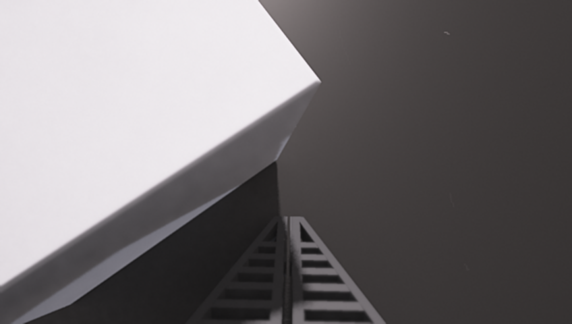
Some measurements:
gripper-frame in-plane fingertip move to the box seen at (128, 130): left by 3 cm / up by 5 cm
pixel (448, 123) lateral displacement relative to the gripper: right by 8 cm
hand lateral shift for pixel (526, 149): right by 12 cm
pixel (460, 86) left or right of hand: right
